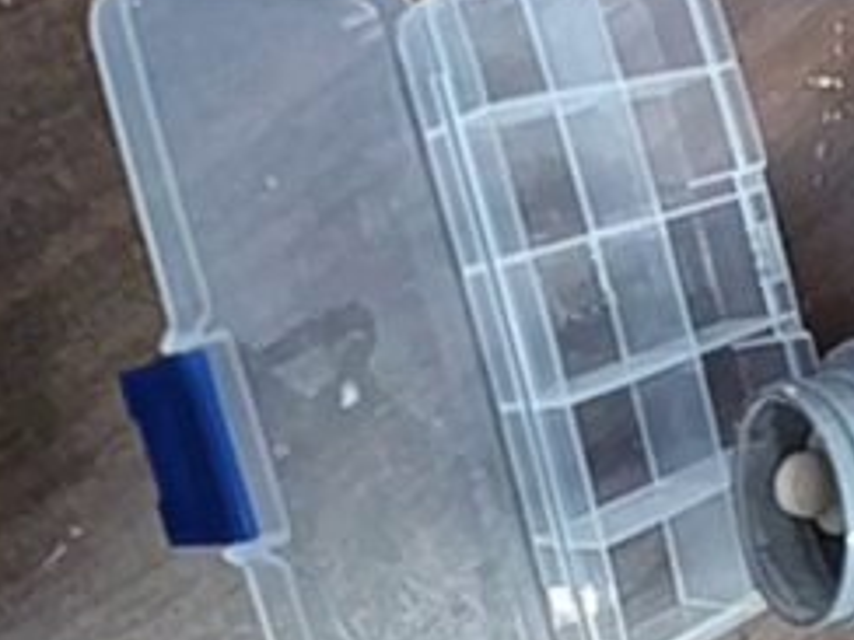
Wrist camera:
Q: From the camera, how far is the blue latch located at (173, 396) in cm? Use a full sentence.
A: In this image, the depth of the blue latch located at (173, 396) is roughly 14.5 centimeters.
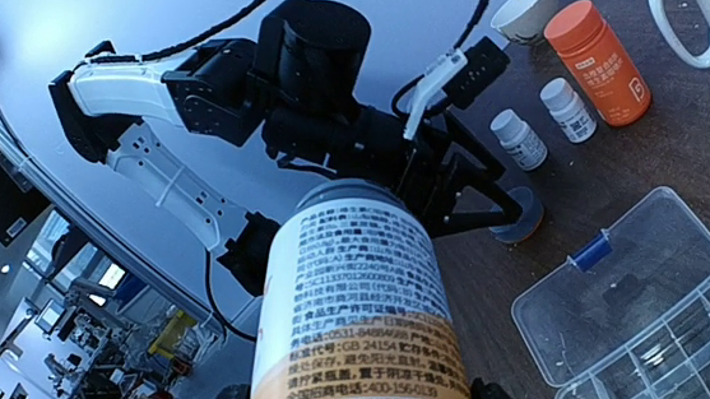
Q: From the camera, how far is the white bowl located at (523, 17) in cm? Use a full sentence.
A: In this image, the depth of the white bowl located at (523, 17) is roughly 55.1 centimeters.
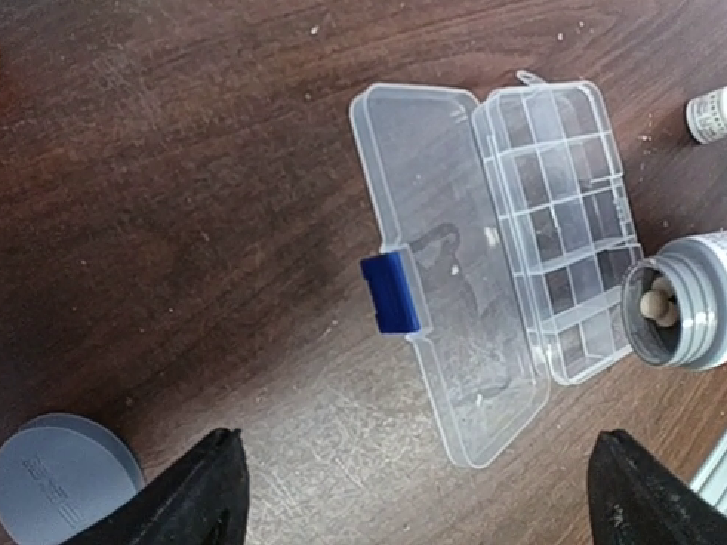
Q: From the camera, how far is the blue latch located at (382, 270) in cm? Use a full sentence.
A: In this image, the depth of the blue latch located at (382, 270) is roughly 14.8 centimeters.
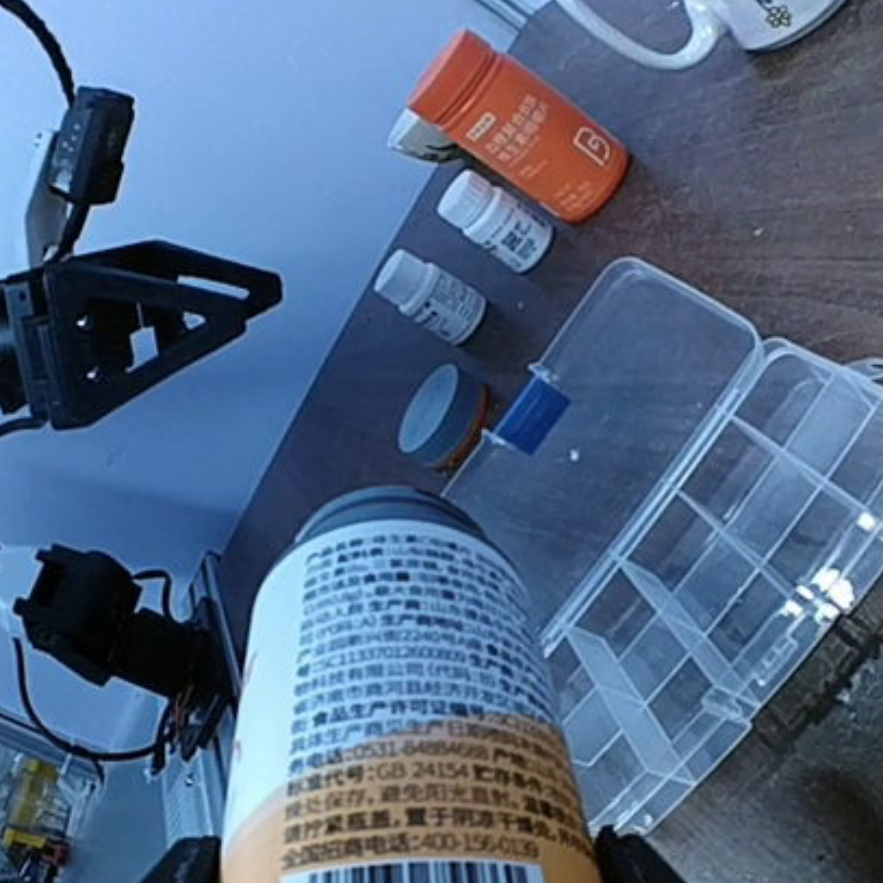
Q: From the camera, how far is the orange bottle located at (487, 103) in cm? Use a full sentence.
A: In this image, the depth of the orange bottle located at (487, 103) is roughly 31.1 centimeters.
